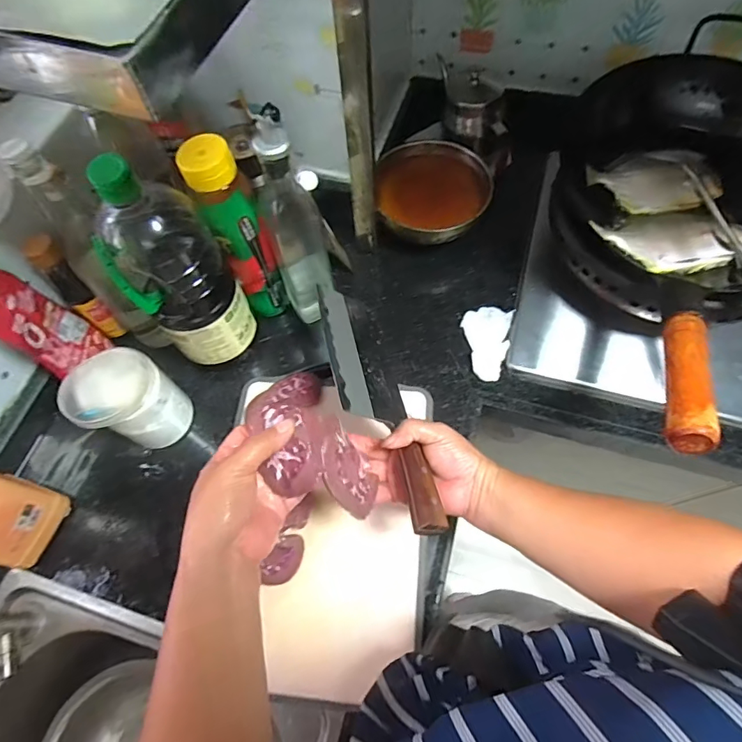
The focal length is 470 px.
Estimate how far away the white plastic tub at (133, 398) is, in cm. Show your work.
Edge pixels: (63, 379), (193, 420)
True size: about 15.6 cm
Size in pixels = sqrt((193 - 63)^2 + (420 - 379)^2) = 136 px
Depth = focal length * true size / size in pixels = 470 * 15.6 / 136 = 53.9 cm
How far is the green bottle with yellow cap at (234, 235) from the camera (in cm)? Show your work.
Edge pixels: (193, 136), (279, 315)
True size: about 23.4 cm
Size in pixels = sqrt((279 - 193)^2 + (315 - 136)^2) = 199 px
Depth = focal length * true size / size in pixels = 470 * 23.4 / 199 = 55.3 cm
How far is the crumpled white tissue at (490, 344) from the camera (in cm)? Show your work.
Edge pixels: (486, 306), (486, 382)
True size: about 10.0 cm
Size in pixels = 382 - 306 = 76 px
Depth = focal length * true size / size in pixels = 470 * 10.0 / 76 = 61.8 cm
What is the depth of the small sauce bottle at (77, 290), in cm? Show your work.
Edge pixels: (30, 237), (111, 338)
True size: about 15.6 cm
Size in pixels = sqrt((111 - 30)^2 + (338 - 237)^2) = 129 px
Depth = focal length * true size / size in pixels = 470 * 15.6 / 129 = 56.8 cm
